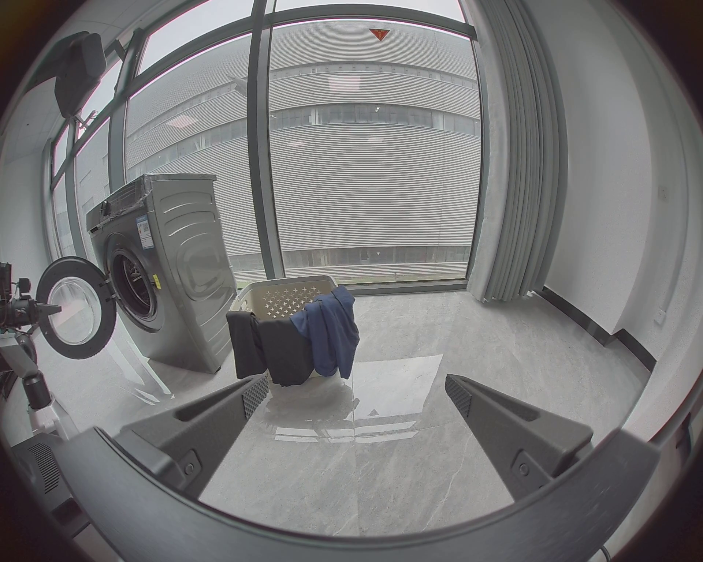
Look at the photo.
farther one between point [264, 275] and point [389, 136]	Point [264, 275].
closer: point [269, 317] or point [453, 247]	Point [269, 317].
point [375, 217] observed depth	4 ft.
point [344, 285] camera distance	5 ft.
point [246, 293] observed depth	2 ft.
